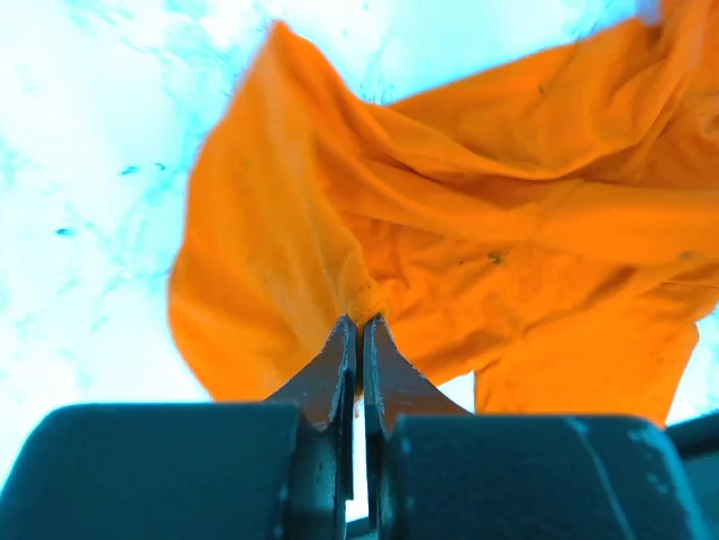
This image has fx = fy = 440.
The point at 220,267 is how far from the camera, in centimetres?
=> Approx. 29.3 cm.
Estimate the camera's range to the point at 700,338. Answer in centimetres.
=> Approx. 35.1 cm.
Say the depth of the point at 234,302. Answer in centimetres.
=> Approx. 29.2 cm.
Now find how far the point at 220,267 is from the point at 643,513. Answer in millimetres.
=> Approx. 289 mm.
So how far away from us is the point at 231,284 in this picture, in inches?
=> Approx. 11.5 in.
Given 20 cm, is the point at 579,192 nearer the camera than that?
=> No.
